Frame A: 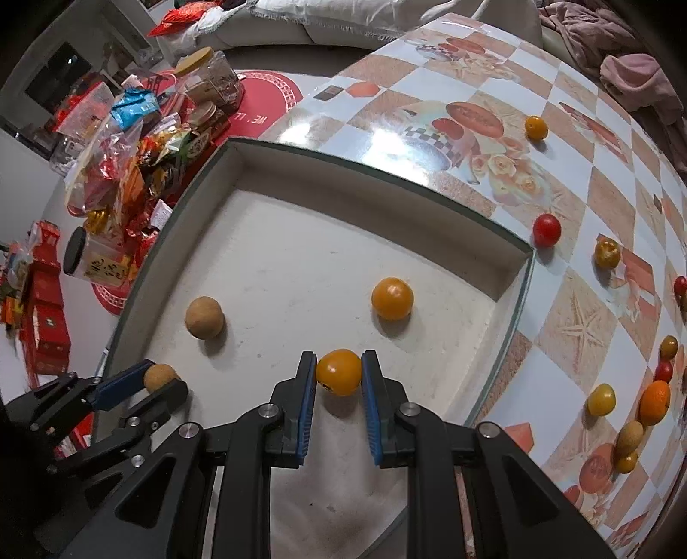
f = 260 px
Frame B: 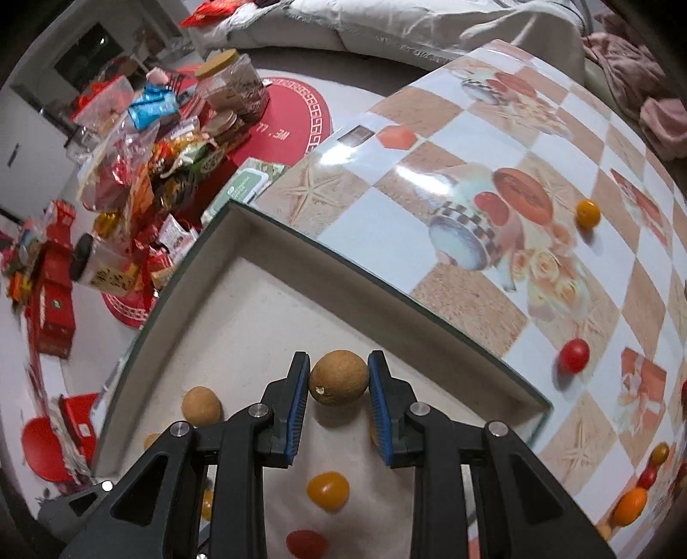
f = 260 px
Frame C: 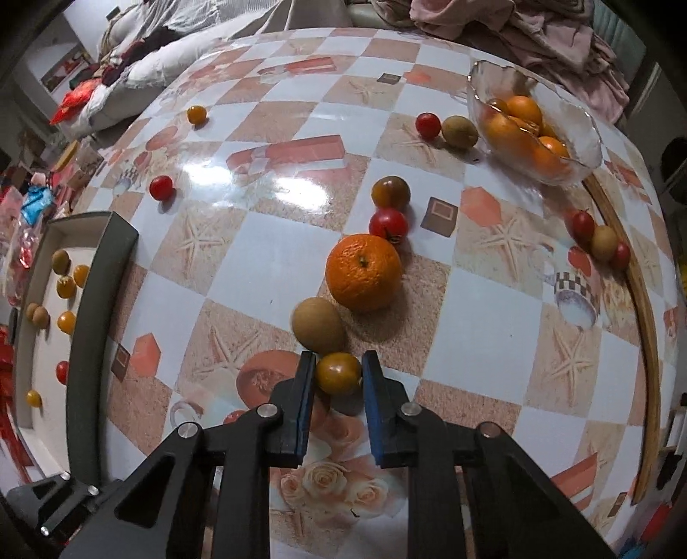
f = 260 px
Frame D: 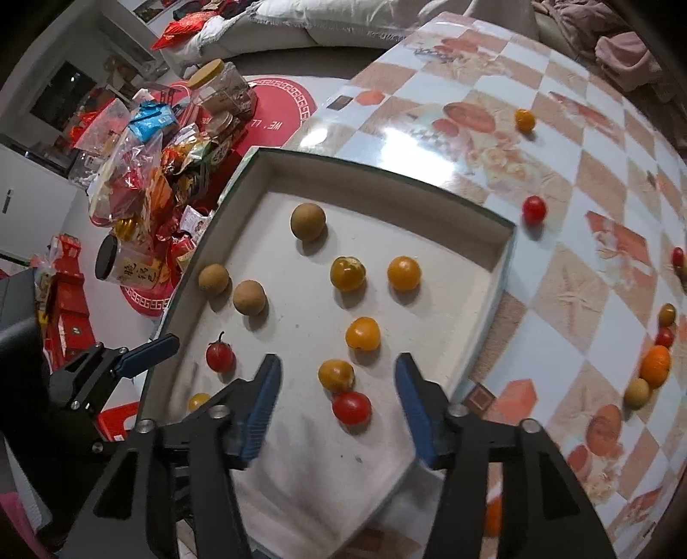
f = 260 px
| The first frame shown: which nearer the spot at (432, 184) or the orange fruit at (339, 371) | The orange fruit at (339, 371). |
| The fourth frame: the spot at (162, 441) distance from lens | 2.6in. |
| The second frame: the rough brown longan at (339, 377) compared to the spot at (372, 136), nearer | The rough brown longan at (339, 377). |
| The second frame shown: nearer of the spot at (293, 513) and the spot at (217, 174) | The spot at (293, 513). |
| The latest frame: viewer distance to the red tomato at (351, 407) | 5.7in. |
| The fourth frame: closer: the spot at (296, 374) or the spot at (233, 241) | The spot at (296, 374). |
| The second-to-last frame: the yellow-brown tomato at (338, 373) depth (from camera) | 4.4in. |
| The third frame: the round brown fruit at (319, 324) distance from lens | 4.6in. |
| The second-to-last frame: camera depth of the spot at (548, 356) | 4.5in. |
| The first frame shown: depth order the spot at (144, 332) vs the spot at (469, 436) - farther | The spot at (144, 332). |
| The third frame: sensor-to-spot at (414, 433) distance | 2.8in. |
